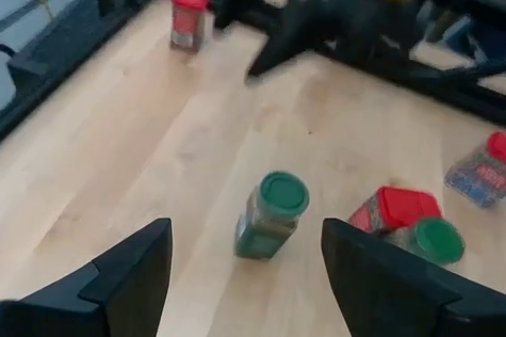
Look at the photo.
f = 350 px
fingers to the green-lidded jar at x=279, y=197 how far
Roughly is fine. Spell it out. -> Nineteen centimetres
